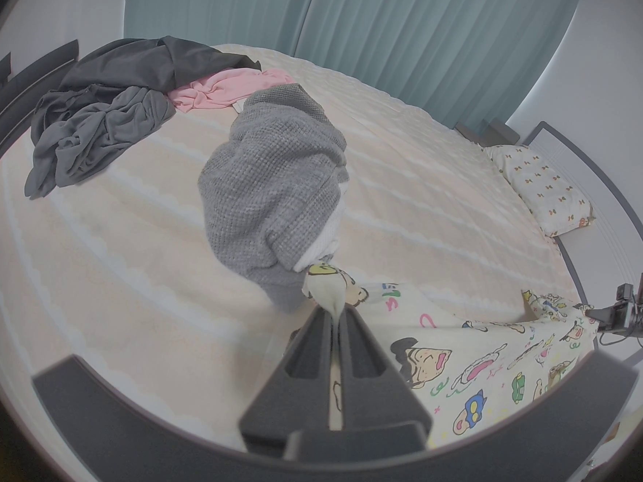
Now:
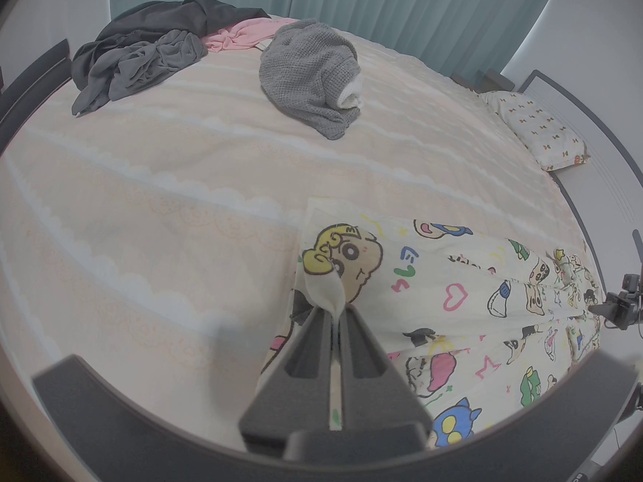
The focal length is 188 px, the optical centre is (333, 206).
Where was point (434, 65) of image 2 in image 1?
[438, 113]
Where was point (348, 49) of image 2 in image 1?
[325, 159]
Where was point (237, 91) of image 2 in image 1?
[177, 207]
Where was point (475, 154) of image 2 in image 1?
[478, 271]
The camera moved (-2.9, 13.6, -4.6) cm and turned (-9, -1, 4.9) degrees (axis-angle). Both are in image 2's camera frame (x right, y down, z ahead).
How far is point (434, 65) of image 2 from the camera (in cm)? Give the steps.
In image 1: (438, 113)
Lens distortion: too large to triangulate
Estimated depth ~ 112.7 cm
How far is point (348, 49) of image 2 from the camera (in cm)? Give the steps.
In image 1: (325, 159)
Lens distortion: too large to triangulate
Estimated depth ~ 19.6 cm
